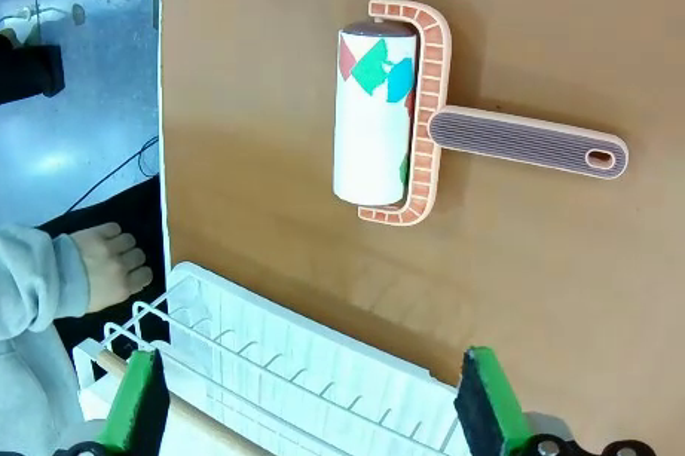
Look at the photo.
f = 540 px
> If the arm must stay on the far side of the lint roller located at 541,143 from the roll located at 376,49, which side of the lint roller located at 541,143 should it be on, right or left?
right
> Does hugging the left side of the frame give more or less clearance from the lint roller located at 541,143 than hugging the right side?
more
